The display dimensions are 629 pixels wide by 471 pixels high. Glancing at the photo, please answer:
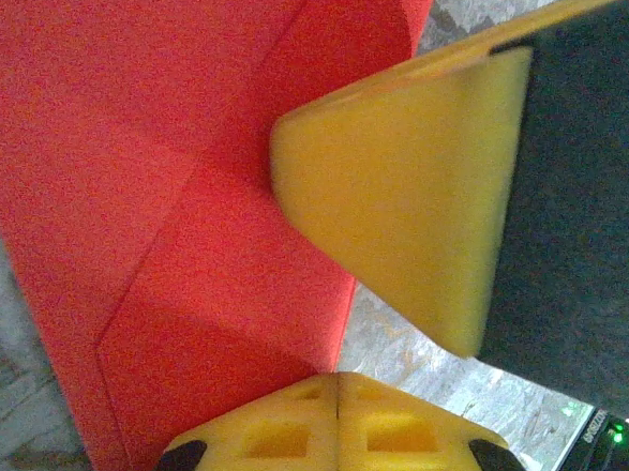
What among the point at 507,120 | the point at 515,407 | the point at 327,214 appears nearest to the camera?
the point at 507,120

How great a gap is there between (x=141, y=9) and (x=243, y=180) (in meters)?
0.03

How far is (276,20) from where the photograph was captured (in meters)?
0.06

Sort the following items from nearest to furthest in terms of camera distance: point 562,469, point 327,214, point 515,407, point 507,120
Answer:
point 507,120 → point 327,214 → point 515,407 → point 562,469

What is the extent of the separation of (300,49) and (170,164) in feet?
0.09

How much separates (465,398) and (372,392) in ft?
0.28

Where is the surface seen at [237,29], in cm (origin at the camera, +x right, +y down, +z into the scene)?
(-1.1, -2.9, 6.0)

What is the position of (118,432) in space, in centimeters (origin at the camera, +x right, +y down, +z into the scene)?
(-2.9, 2.9, 6.2)

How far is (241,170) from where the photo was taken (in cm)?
6.5

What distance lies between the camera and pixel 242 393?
0.07 meters

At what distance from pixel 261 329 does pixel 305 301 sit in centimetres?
1.0

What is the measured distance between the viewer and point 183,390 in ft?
0.22

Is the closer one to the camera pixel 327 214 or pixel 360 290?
pixel 327 214

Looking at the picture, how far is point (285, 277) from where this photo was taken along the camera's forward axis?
2.97 inches

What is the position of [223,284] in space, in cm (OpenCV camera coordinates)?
(-1.4, 0.8, 6.7)

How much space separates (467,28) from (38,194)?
9.4 cm

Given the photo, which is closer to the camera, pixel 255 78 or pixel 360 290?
pixel 255 78

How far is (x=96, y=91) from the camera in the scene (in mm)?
51

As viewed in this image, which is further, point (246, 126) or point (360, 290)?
point (360, 290)

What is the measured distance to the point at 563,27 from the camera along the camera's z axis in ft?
0.12

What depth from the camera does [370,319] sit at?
0.10 meters

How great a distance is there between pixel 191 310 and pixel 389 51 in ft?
0.19

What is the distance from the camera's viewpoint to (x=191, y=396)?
6.8 cm
